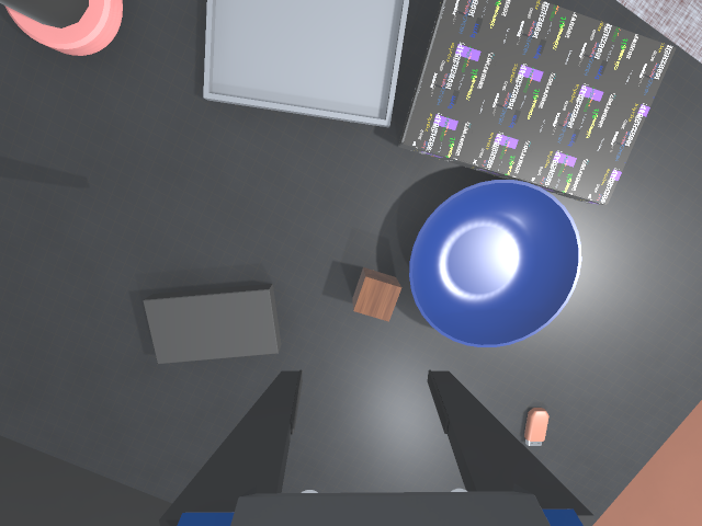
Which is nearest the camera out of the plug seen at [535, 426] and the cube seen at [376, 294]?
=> the cube
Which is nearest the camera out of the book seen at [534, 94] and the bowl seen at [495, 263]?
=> the book
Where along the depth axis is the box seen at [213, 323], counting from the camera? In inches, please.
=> ~14 inches
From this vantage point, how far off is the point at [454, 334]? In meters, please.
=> ~0.36 meters
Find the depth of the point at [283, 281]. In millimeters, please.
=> ~377 millimeters
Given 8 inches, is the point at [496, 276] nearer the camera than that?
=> no
